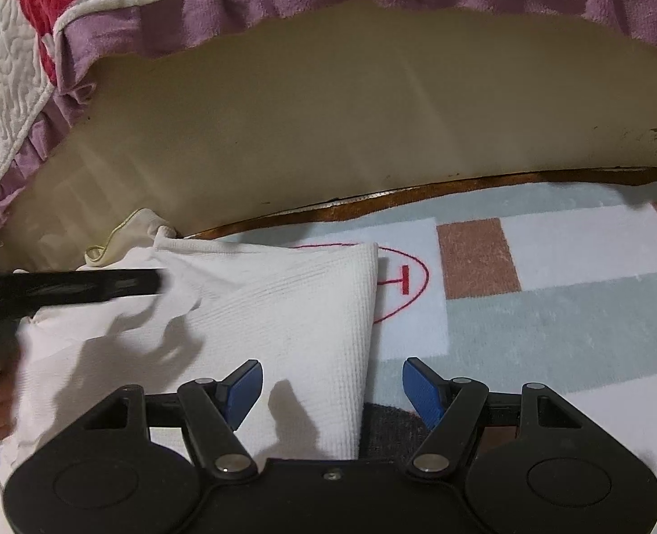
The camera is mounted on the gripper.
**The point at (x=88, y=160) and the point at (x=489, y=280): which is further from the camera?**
point at (x=88, y=160)

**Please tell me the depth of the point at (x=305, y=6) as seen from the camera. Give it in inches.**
6.2

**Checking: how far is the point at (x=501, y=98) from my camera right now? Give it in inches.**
7.3

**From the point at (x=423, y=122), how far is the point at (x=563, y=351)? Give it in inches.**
6.8

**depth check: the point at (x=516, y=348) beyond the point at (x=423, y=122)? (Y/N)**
N

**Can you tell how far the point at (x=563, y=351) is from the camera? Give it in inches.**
5.0

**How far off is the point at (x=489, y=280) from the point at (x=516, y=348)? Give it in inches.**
1.8

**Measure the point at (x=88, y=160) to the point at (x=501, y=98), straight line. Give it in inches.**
15.4

